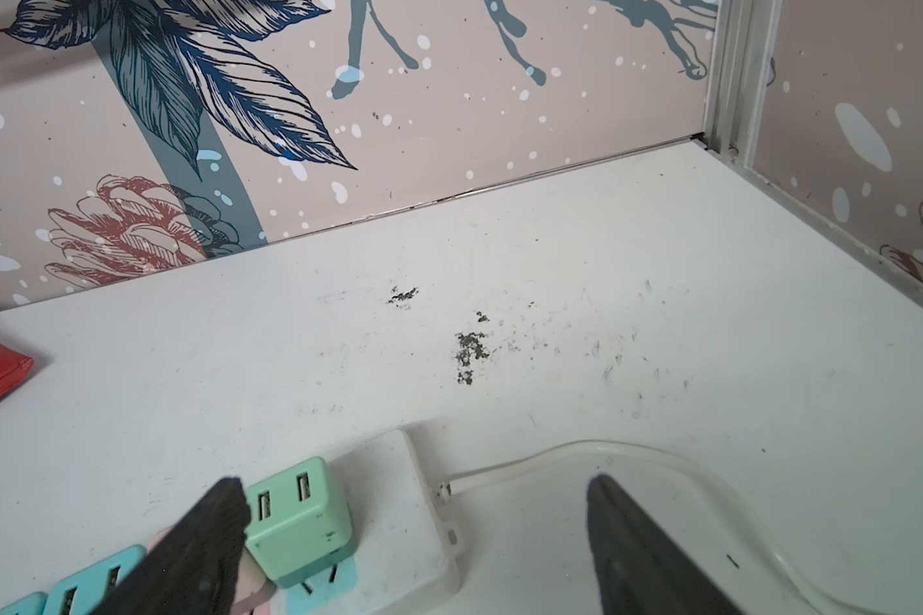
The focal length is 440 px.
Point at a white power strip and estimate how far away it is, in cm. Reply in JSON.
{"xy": [410, 546], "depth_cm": 21.0}
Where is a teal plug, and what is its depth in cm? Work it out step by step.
Position in the image: (298, 535)
Edge pixels: (273, 475), (321, 571)
Apparent size = sqrt((321 - 273)^2 + (571 - 475)^2) = 107 px
Actual size ≈ 4.9 cm
Depth = focal length * actual size / apparent size = 440 * 4.9 / 107 = 20.1 cm
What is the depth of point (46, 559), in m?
0.28
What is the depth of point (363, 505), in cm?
23.1
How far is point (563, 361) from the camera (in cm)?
30.6
